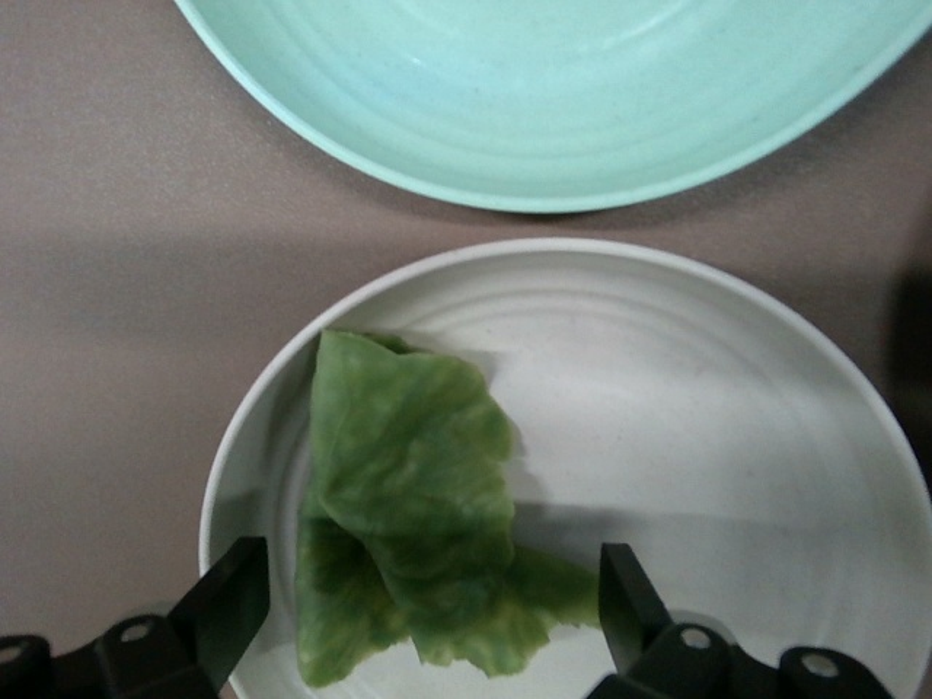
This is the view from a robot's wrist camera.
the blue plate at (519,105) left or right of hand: Right
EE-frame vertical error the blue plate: Up by 12.7 cm
